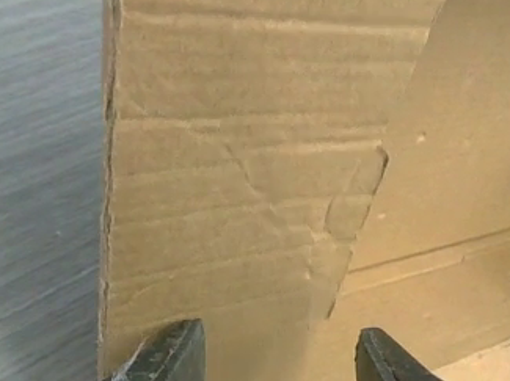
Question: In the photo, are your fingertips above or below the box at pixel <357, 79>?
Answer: Below

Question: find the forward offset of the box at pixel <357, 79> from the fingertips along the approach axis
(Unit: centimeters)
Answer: 2.0 cm

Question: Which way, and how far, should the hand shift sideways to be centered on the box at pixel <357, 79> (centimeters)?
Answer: Right: 1.6 cm

